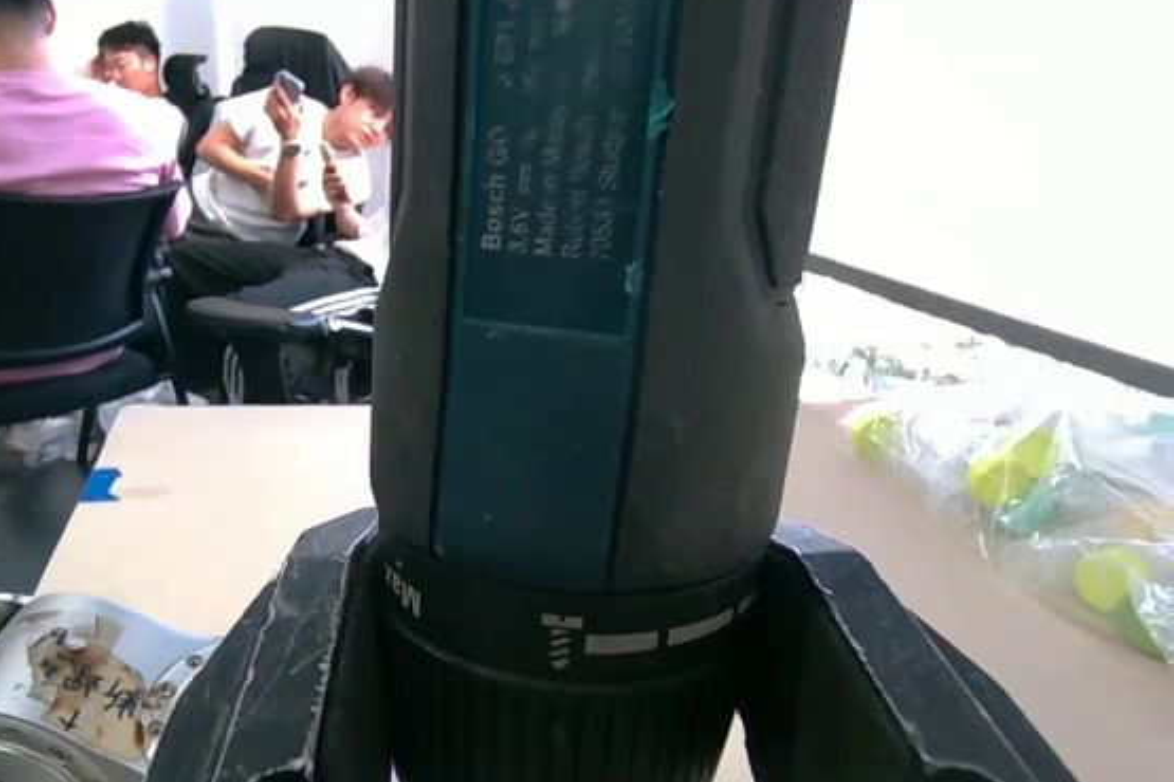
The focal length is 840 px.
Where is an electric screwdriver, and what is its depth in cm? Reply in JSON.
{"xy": [620, 96], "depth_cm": 5.8}
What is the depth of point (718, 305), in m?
0.062
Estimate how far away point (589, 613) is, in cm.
6.8
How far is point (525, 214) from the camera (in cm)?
6.1
